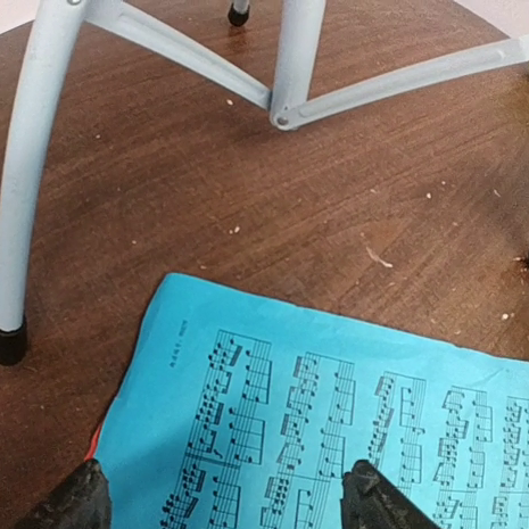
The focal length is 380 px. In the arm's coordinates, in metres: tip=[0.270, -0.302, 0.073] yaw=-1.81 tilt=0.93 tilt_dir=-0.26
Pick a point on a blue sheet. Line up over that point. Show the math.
Blue sheet: pixel (253, 398)
Going straight down, the gripper lands at: (221, 481)
Gap right in the image ≈ 0.014 m
Gap up in the image ≈ 0.035 m
Image right, in the arm's axes = (cos(yaw), sin(yaw)) = (cos(-1.81), sin(-1.81)) = (-0.237, -0.972)
Image up, in the arm's axes = (-sin(yaw), cos(yaw)) = (0.972, -0.237)
Move = gap right × image right + gap up × image up = 0.014 × (-0.237, -0.972) + 0.035 × (0.972, -0.237) = (0.031, -0.022) m
Target = tip + move = (0.270, -0.302) + (0.031, -0.022) = (0.301, -0.324) m
Distance to move = √(0.031² + (-0.022)²) = 0.038 m
Already lined up (within 0.02 m)? 0.038 ≥ 0.02, so no
